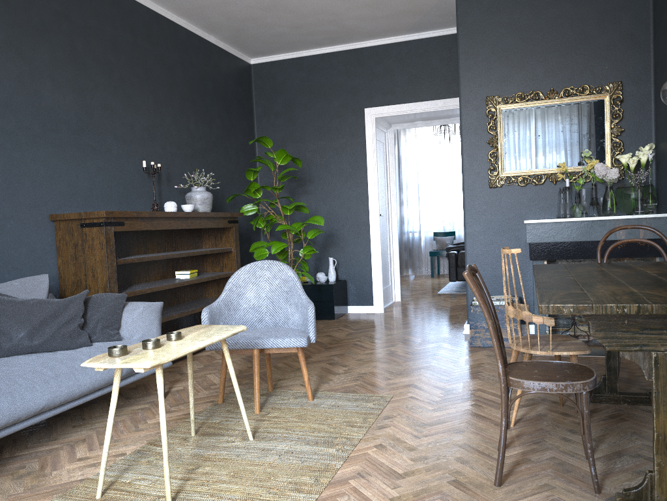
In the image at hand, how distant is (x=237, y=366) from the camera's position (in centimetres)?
428

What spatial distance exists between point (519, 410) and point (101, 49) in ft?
12.7

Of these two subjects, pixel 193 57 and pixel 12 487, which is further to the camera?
pixel 193 57

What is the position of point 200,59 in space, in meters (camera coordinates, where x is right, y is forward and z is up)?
(-1.32, 5.74, 1.99)

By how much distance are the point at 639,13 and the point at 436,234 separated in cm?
636

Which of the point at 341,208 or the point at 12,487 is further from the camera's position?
the point at 341,208

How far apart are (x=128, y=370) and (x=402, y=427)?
1489 millimetres

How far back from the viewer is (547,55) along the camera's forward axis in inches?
187

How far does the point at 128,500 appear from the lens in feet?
7.19

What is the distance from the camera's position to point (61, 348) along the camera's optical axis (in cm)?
300

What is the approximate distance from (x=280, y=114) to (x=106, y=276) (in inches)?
141

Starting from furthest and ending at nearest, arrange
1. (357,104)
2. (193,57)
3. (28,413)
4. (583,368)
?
(357,104)
(193,57)
(28,413)
(583,368)

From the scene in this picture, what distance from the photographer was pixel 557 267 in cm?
302

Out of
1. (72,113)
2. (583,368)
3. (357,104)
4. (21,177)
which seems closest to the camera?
(583,368)

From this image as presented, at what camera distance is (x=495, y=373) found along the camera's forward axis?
3.73 m

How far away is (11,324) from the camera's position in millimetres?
2903

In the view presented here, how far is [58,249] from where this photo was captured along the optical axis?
3.88 metres

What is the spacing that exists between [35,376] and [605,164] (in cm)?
428

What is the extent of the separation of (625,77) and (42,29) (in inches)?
170

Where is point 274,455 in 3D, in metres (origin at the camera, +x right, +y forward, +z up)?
(-0.26, 2.54, -0.86)

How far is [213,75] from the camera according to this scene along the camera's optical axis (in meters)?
5.98

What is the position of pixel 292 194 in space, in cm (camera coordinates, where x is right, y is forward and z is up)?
(-48, 676, 76)

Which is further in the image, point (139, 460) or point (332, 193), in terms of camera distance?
point (332, 193)
